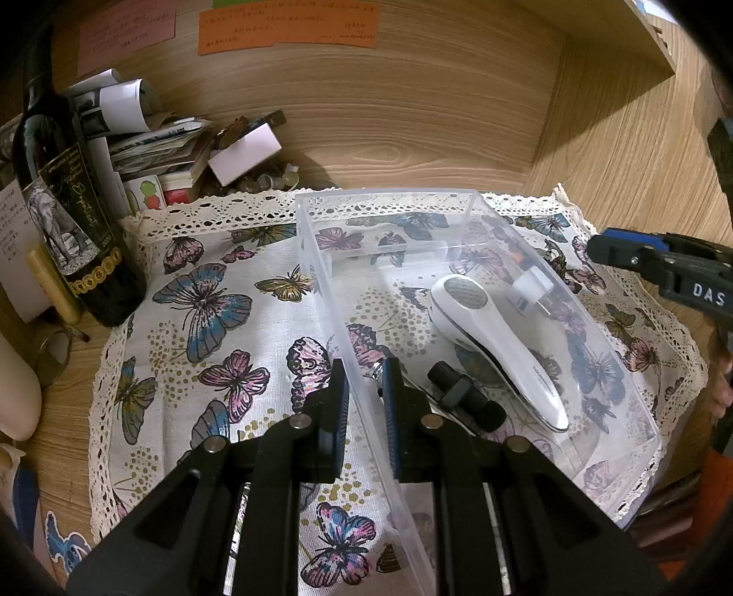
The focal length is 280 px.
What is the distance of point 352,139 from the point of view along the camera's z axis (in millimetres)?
321

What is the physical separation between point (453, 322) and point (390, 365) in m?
0.09

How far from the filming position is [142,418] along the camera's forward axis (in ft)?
0.43

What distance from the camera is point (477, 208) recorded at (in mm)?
228

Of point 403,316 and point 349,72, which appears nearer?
point 403,316

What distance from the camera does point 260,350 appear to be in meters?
0.18

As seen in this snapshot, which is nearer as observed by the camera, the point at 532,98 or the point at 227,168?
the point at 227,168

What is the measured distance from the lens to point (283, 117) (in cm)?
25.9

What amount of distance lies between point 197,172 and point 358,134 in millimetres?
204

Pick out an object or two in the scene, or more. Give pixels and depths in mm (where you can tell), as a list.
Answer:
- butterfly cloth [205,321]: 190 mm
- clear plastic bin [609,367]
- dark wine bottle [68,220]

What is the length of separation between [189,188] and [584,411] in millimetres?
394

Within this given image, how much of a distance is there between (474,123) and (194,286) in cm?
41.3

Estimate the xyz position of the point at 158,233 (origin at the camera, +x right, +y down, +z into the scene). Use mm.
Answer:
(-199, -62, 212)

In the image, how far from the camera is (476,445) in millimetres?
69

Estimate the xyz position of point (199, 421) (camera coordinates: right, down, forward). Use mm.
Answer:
(-103, 77, 141)

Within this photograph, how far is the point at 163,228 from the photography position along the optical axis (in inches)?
8.35

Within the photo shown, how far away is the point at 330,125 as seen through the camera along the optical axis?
300 millimetres

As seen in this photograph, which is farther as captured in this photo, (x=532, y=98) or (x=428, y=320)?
(x=532, y=98)
